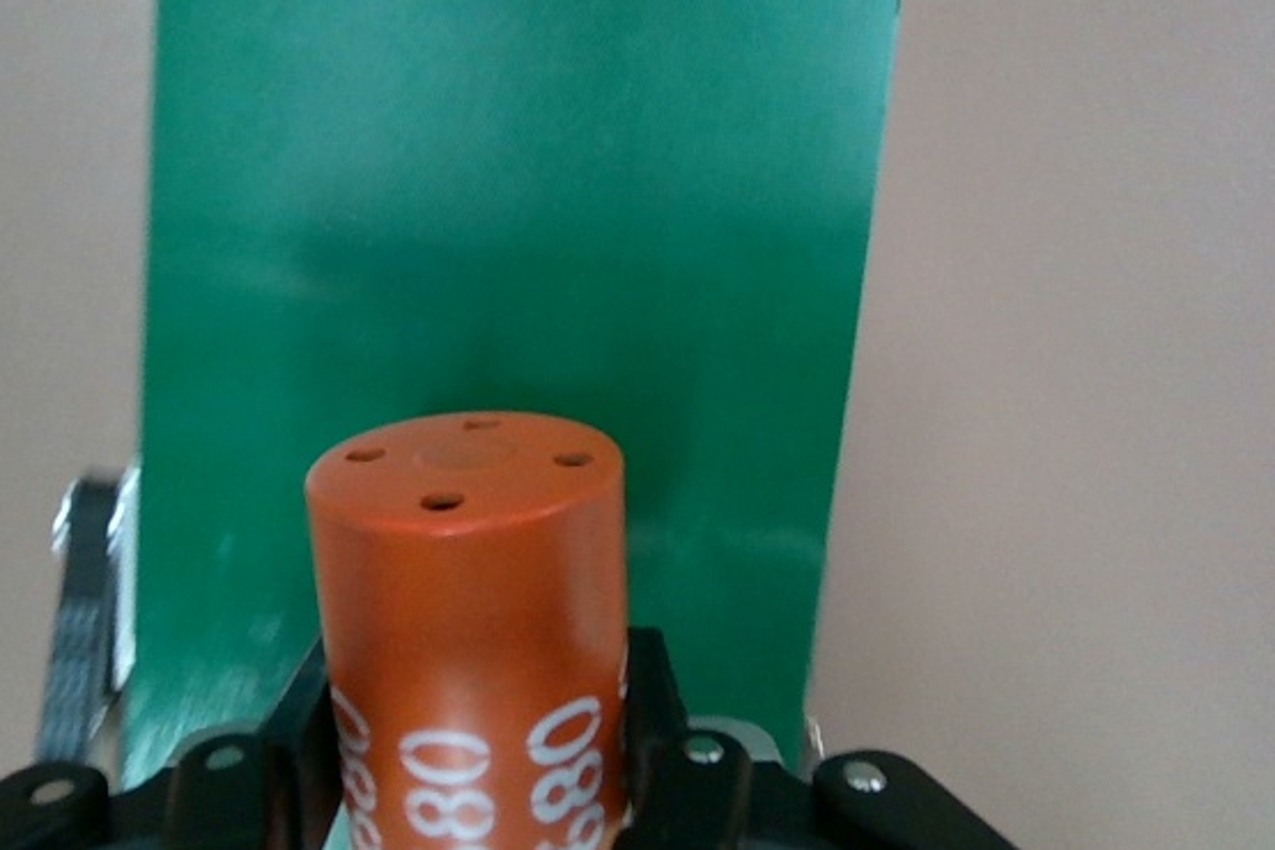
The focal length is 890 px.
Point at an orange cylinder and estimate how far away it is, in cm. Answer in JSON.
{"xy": [465, 529], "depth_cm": 10.9}
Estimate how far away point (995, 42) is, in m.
0.259
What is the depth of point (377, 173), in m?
0.176
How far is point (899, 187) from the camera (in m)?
0.262
